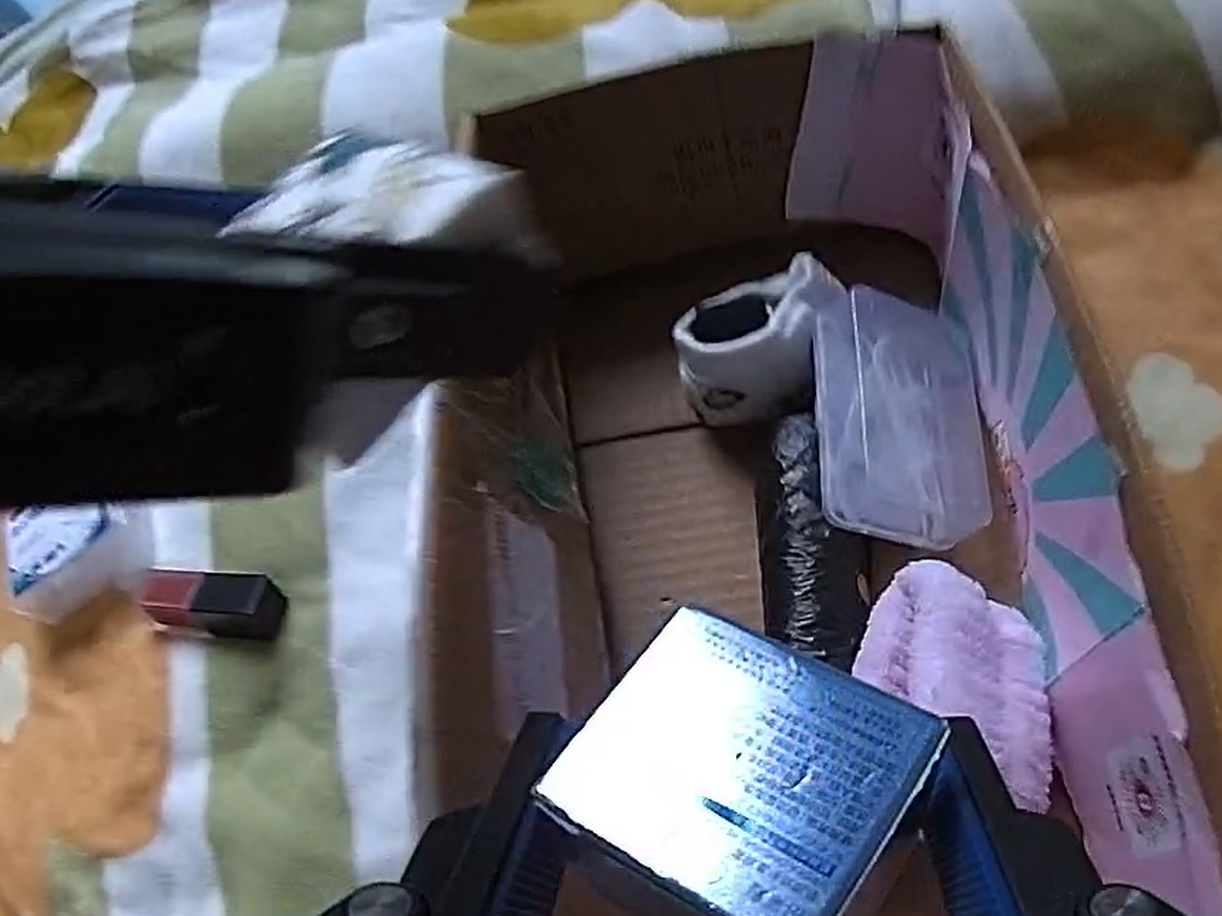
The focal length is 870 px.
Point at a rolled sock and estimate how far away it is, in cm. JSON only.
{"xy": [749, 342], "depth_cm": 28.6}
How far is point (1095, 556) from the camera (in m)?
0.206
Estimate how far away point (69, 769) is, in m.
0.304
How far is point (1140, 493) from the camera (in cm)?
18.5
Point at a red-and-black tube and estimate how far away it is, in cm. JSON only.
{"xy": [217, 600], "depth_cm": 31.4}
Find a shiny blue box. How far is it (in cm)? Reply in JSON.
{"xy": [742, 801], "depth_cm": 9.2}
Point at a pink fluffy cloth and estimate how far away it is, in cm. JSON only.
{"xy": [962, 670], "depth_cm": 21.9}
